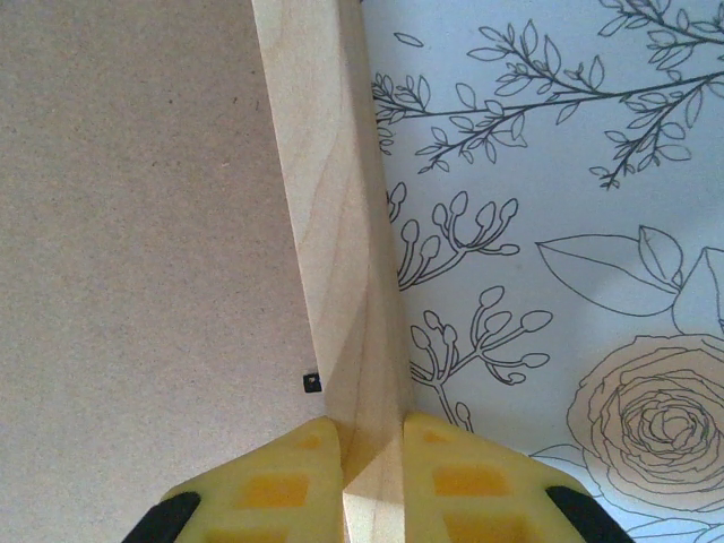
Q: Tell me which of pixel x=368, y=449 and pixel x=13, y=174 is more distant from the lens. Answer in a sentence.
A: Pixel x=13, y=174, it's more distant.
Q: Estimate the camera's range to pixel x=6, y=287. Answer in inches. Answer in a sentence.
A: It's 5.0 in away.
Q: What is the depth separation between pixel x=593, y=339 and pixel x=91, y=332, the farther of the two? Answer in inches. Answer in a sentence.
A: The gap is 1.4 in.
